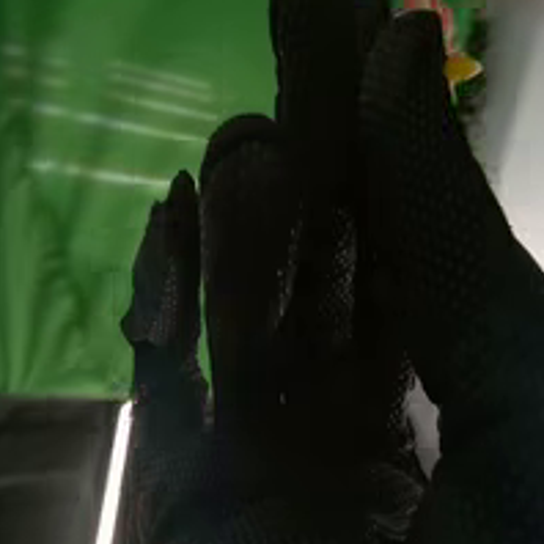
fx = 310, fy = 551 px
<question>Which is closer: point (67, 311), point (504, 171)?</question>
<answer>point (67, 311)</answer>
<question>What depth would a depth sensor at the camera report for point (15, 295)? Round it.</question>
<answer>1.13 metres</answer>
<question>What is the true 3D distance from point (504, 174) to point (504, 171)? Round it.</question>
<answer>0.01 metres</answer>
